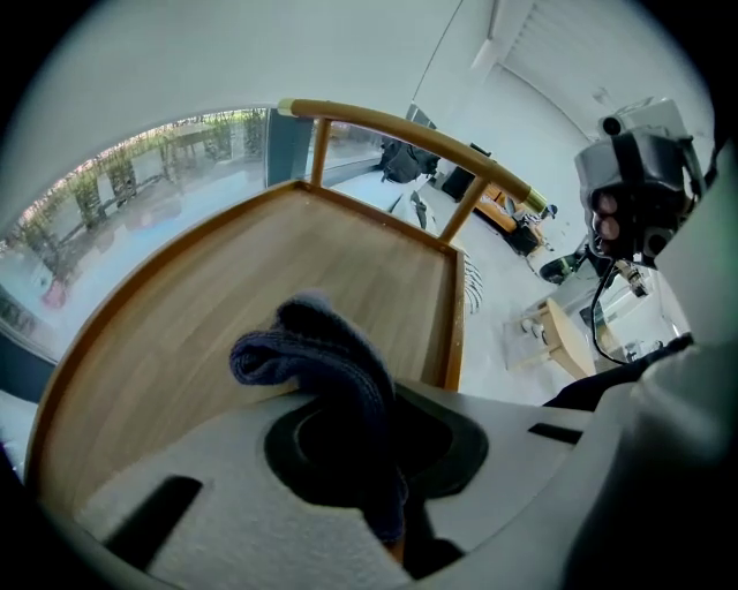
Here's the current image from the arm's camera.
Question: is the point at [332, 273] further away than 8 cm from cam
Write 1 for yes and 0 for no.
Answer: 1

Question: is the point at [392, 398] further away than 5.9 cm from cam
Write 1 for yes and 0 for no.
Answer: 1

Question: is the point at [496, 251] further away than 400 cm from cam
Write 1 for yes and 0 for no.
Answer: 0

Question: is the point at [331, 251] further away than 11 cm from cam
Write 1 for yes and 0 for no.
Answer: 1

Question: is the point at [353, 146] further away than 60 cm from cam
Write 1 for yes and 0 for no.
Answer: 1

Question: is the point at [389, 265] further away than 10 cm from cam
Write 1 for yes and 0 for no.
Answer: 1

